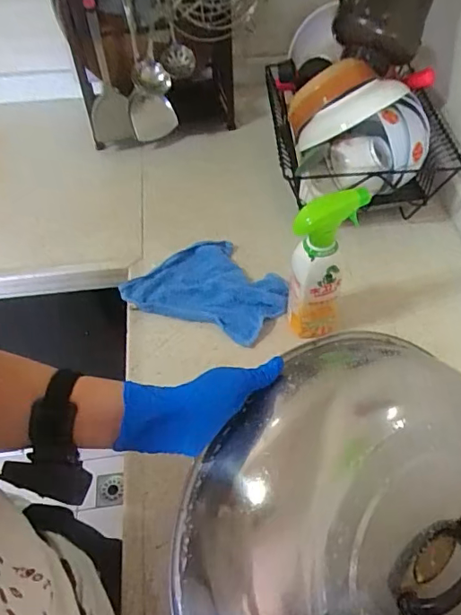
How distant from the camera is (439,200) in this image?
86.7 centimetres

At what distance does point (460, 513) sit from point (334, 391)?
0.166 metres

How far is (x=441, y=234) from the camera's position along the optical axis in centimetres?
88.6

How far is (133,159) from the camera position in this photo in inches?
42.73

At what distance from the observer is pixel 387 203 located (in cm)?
88.9

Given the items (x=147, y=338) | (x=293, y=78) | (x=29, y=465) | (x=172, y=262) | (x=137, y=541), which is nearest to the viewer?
(x=29, y=465)

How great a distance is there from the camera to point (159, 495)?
609mm

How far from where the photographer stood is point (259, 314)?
0.769 meters

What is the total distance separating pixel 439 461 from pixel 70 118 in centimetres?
104.3

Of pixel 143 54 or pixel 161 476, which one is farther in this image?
pixel 143 54

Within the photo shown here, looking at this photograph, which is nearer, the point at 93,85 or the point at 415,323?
the point at 415,323

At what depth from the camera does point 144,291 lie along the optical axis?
80.3 centimetres

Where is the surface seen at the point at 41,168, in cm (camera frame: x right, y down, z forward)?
(-40.7, -30.0, 111.8)

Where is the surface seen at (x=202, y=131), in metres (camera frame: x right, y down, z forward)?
(-0.058, -0.364, 1.069)

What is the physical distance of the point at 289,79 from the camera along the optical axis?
0.940 metres

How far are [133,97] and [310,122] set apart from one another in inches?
14.48

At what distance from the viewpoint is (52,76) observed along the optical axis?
3.714 feet

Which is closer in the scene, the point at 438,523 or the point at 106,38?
the point at 438,523

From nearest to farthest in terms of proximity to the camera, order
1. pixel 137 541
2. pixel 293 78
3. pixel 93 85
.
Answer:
pixel 137 541 < pixel 293 78 < pixel 93 85

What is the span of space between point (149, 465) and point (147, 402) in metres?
0.228

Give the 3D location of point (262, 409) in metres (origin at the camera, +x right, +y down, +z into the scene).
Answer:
(0.029, 0.095, 0.462)

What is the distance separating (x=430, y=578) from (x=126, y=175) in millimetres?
913

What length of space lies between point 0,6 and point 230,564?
3.793 ft
